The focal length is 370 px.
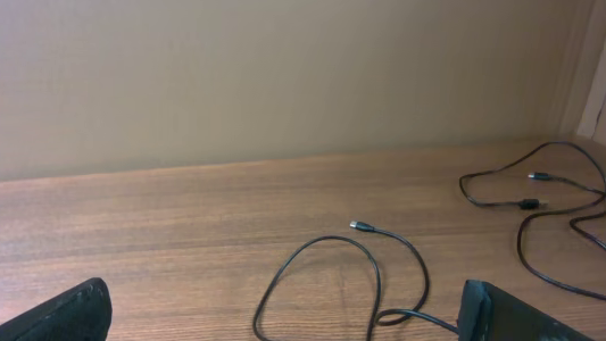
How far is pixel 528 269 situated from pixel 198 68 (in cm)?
50.8

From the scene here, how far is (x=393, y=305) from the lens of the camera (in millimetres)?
337

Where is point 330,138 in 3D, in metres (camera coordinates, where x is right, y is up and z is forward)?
(0.047, 0.056, 0.644)

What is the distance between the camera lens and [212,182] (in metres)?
0.574

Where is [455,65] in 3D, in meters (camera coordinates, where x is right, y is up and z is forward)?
(0.248, 0.172, 0.605)

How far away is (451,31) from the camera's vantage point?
0.581 metres

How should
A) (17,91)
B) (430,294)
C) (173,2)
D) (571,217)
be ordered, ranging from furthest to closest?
(17,91) > (173,2) > (571,217) > (430,294)

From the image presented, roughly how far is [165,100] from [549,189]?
1.900 ft

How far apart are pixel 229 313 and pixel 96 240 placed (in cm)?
22.2

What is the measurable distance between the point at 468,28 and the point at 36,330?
65.2cm

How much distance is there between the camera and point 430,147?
0.647 meters

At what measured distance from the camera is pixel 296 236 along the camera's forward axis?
17.13 inches

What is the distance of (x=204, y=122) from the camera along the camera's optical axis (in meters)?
0.613

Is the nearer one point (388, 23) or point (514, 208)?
point (514, 208)

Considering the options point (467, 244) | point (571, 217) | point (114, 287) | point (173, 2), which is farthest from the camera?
point (173, 2)

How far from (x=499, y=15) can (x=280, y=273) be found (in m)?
0.518

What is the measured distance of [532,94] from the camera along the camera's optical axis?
0.638 m

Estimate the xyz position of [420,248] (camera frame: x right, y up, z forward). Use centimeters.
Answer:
(12.7, -8.4, 40.6)

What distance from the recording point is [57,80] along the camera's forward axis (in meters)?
0.562

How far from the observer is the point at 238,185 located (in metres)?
0.557

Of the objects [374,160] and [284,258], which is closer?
[284,258]

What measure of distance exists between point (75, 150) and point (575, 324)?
0.704 meters

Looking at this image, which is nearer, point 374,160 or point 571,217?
point 571,217
